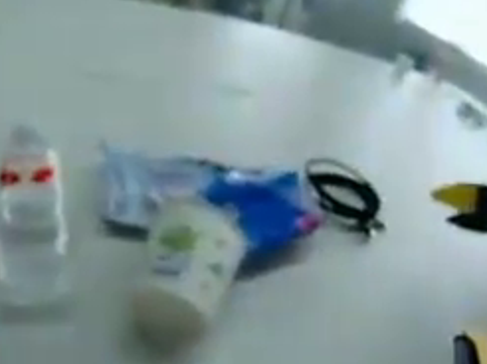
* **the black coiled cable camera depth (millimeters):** 524
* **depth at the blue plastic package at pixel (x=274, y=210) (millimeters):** 383
